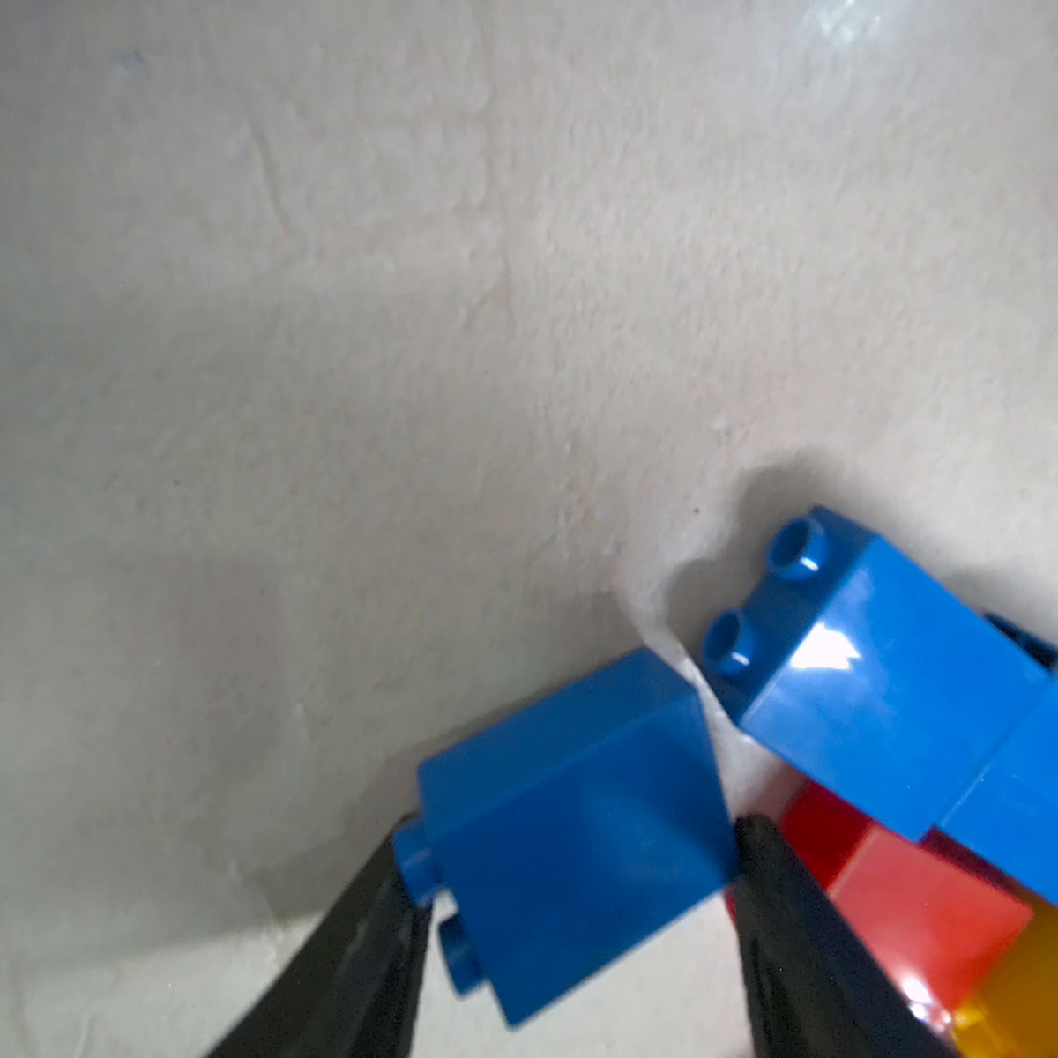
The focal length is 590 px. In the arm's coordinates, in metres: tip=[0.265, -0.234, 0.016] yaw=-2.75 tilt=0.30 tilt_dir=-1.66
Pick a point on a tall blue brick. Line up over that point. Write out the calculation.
Tall blue brick: pixel (572, 831)
Spot straight below the gripper: (585, 856)
Gap right in the picture ≈ -0.003 m
Gap up in the picture ≈ 0.013 m
Picture right, in the arm's axes = (cos(yaw), sin(yaw)) = (cos(-2.75), sin(-2.75)) = (-0.924, -0.382)
Picture up, in the arm's axes = (-sin(yaw), cos(yaw)) = (0.382, -0.924)
Move = gap right · picture right + gap up · picture up = -0.003 · (-0.924, -0.382) + 0.013 · (0.382, -0.924) = (0.008, -0.011) m
New position = tip + move = (0.265, -0.234) + (0.008, -0.011) = (0.273, -0.245) m
Distance to move = √(0.008² + (-0.011)²) = 0.014 m
Lined up to begin with (within 0.02 m)? 0.014 < 0.02, so yes
